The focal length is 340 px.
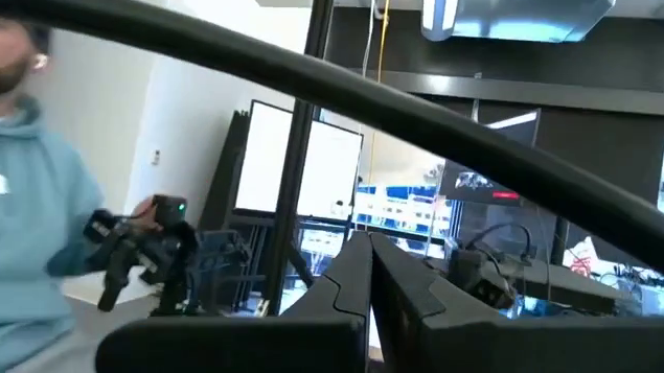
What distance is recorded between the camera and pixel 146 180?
2.252 meters

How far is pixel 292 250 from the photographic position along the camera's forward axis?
658 millimetres

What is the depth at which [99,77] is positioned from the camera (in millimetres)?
2267

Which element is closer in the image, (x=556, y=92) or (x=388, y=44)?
(x=556, y=92)

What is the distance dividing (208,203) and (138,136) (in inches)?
31.61

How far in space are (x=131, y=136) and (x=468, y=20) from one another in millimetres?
2343

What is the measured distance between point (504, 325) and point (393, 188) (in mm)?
2717

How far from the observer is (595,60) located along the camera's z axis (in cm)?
223.0

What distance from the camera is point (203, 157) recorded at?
268.0 cm

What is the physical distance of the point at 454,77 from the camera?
2.411m

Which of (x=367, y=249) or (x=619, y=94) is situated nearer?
(x=367, y=249)

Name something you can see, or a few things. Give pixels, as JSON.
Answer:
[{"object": "person", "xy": [44, 209]}]

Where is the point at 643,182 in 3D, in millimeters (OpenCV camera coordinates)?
(1942, -26, 2058)

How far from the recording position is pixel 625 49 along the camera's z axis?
7.216ft

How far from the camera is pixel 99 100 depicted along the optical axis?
7.352 ft

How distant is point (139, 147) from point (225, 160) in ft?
2.332

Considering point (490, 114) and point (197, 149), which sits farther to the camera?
point (197, 149)

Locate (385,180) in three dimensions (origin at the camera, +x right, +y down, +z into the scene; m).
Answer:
(0.433, -0.050, 2.732)
